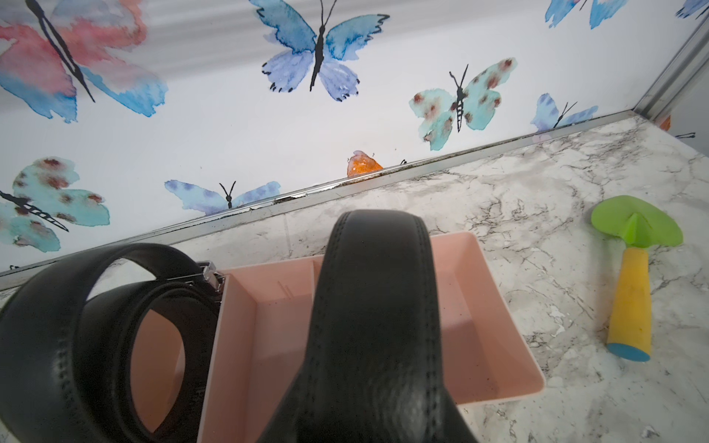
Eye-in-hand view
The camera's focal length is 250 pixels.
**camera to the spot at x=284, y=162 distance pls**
It's about 34.3 centimetres away.

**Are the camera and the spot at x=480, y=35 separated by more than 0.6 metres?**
no

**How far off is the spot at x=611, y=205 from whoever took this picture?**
I'd say 31.0 centimetres.

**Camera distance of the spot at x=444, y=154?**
It's 40.9 centimetres away.

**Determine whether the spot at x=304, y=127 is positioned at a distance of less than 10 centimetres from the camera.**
no

